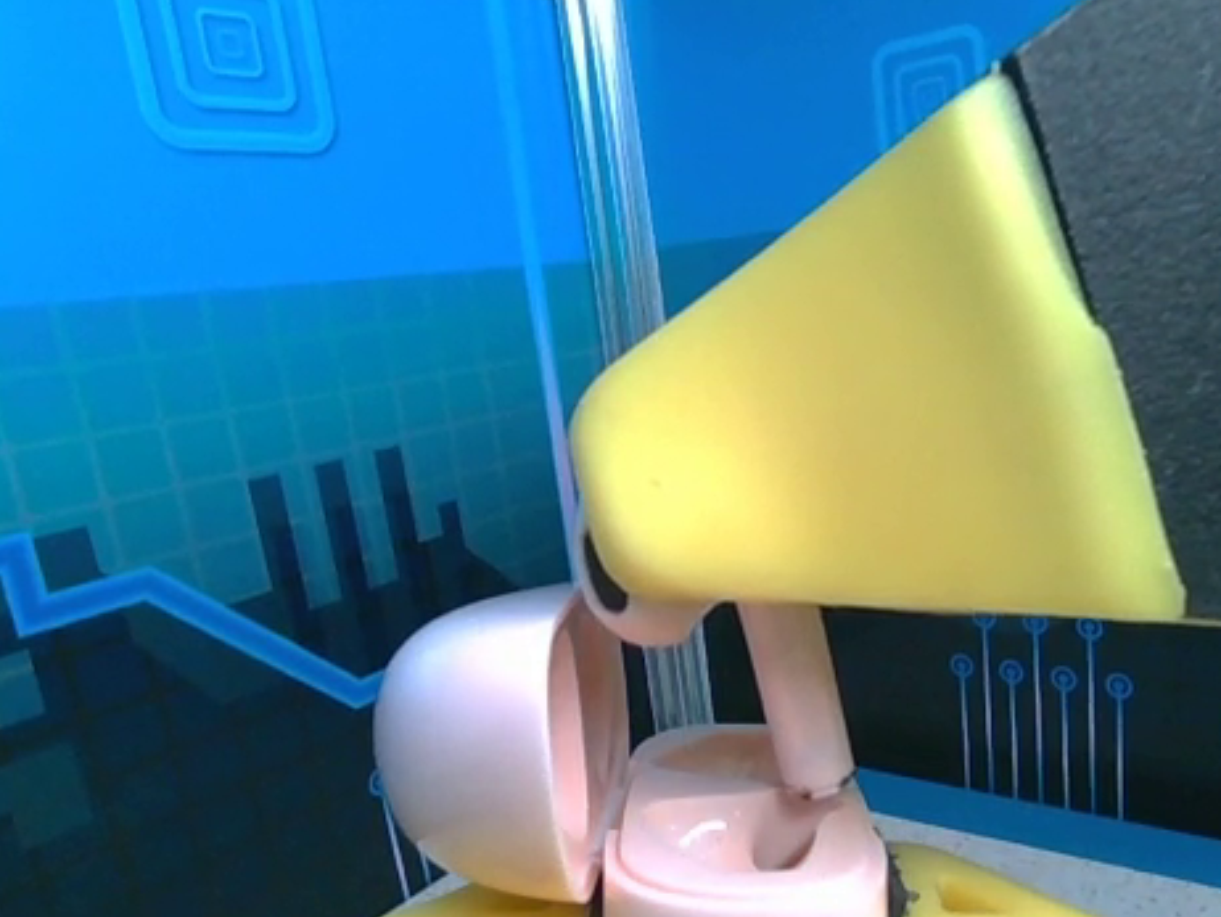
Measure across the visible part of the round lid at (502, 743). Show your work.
Real size ≈ 2.0 cm
Endpoints: (502, 598), (502, 889)
Size in the image = 889 − 598 = 291 px
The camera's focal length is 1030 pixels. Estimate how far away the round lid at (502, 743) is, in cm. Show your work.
Depth = focal length × real size ÷ size in the image = 1030 × 2.0 ÷ 291 = 7.1 cm
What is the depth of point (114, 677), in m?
0.535
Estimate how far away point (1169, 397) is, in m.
0.060
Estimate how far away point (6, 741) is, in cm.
49.5
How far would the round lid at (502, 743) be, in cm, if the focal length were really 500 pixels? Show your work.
Depth = focal length × real size ÷ size in the image = 500 × 2.0 ÷ 291 = 3.4 cm
